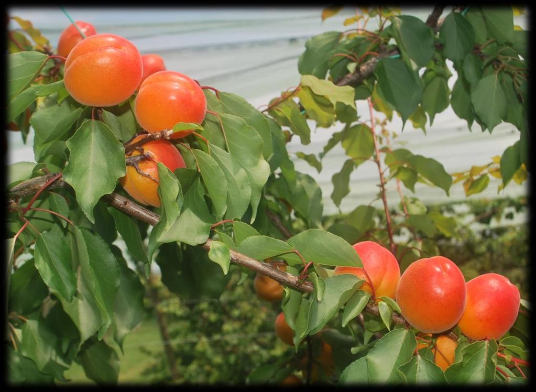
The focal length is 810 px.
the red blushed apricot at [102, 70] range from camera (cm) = 51.9
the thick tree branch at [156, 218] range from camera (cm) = 52.5
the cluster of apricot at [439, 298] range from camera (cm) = 52.5
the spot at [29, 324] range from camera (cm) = 69.9
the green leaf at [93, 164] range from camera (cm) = 51.5
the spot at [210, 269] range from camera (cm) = 72.4
